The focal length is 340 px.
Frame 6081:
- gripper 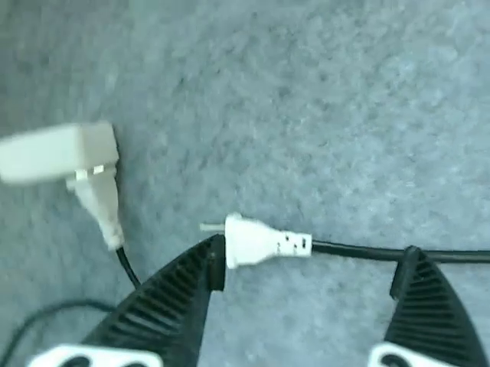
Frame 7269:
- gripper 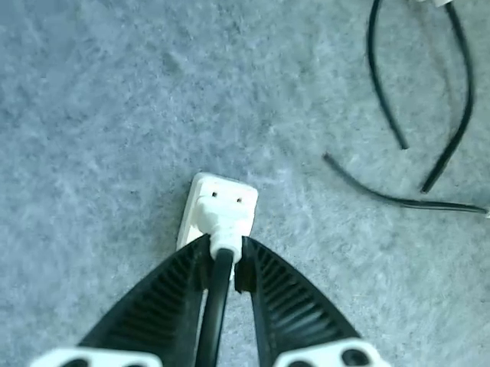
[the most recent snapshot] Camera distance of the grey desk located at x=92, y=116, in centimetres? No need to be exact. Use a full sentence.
Relative to the camera, the grey desk located at x=92, y=116 sits at a depth of 15 cm.
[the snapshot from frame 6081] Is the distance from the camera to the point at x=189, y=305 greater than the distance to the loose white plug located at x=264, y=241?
No
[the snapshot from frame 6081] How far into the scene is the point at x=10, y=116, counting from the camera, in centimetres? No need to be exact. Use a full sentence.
The camera depth at the point at x=10, y=116 is 21 cm.
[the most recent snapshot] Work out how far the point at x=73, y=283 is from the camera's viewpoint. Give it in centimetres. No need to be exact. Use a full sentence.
The estimated depth of the point at x=73, y=283 from the camera is 16 cm.
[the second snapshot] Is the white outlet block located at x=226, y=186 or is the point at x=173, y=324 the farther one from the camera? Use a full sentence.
Of the white outlet block located at x=226, y=186 and the point at x=173, y=324, the one with the larger depth is the white outlet block located at x=226, y=186.
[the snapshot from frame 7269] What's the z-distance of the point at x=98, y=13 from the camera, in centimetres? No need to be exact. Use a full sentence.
The point at x=98, y=13 appears at a camera distance of 15 cm.
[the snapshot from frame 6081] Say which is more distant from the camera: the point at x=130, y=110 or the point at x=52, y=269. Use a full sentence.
Out of the point at x=130, y=110 and the point at x=52, y=269, the one further from the camera is the point at x=52, y=269.
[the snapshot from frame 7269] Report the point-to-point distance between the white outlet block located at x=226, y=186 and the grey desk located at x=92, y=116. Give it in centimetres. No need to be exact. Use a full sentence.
The 3D distance between the white outlet block located at x=226, y=186 and the grey desk located at x=92, y=116 comes to 7 cm.
